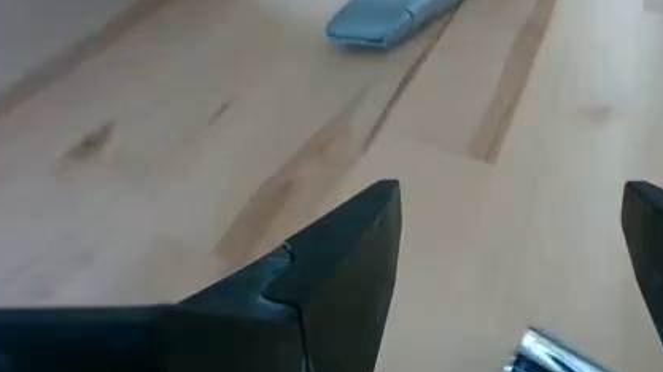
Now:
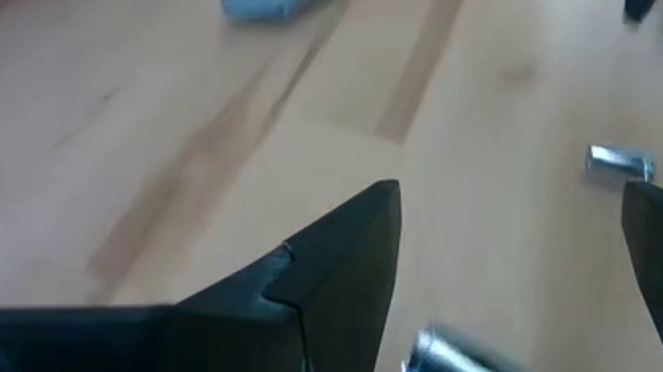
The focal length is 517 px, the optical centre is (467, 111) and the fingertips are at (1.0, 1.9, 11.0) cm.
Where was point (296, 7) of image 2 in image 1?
[393, 38]
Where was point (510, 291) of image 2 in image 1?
[600, 303]
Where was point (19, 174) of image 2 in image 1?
[153, 165]
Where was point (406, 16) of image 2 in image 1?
[489, 54]
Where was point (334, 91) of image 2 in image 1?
[428, 114]
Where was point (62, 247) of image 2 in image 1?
[193, 230]
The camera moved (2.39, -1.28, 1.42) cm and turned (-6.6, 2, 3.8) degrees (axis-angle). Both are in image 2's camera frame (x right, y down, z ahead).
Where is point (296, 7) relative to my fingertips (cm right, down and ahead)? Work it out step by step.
In image 1: (393, 38)
Lens distortion: small
Without the rotation = (393, 38) rotated by (6.6, -2, -3.8) degrees = (366, -19)
Shift in x = 366 - 296 = 70 px
Pixels from centre = 366 - 467 = -101 px
Depth = (focal length × move right - pixels from centre × move ahead) / shift = (517 × 2.39 - (-101) × 1.42) / 70 = (1235.63 - (-143.42)) / 70 = 1379.05 / 70 = 19.7 cm
Right of the camera = (x - centre x) × depth / focal length = (296 - 467) × 19.7 / 517 = -6.5 cm
Down from the camera = (y - centre y) × depth / focal length = (7 - 111) × 19.7 / 517 = -4.0 cm
From the fingertips = (right, down, depth) - fingertips = (-6.5, -4.0, 19.7) - (1.0, 1.9, 11.0) = (-7.5, -5.9, 8.7) cm
Would closing now pinch that exact spot? no
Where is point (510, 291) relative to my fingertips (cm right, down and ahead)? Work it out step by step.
In image 1: (600, 303)
Lens distortion: small
Without the rotation = (600, 303) rotated by (6.6, -2, -3.8) degrees = (587, 228)
Shift in x = 587 - 510 = 77 px
Pixels from centre = 587 - 467 = 120 px
Depth = (focal length × move right - pixels from centre × move ahead) / shift = (517 × 2.39 - 120 × 1.42) / 77 = (1235.63 - 170.4) / 77 = 1065.23 / 77 = 13.8 cm
Right of the camera = (x - centre x) × depth / focal length = (510 - 467) × 13.8 / 517 = 1.1 cm
Down from the camera = (y - centre y) × depth / focal length = (291 - 111) × 13.8 / 517 = 4.8 cm
From the fingertips = (right, down, depth) - fingertips = (1.1, 4.8, 13.8) - (1.0, 1.9, 11.0) = (0.1, 2.9, 2.8) cm
Would closing now pinch that exact spot? no
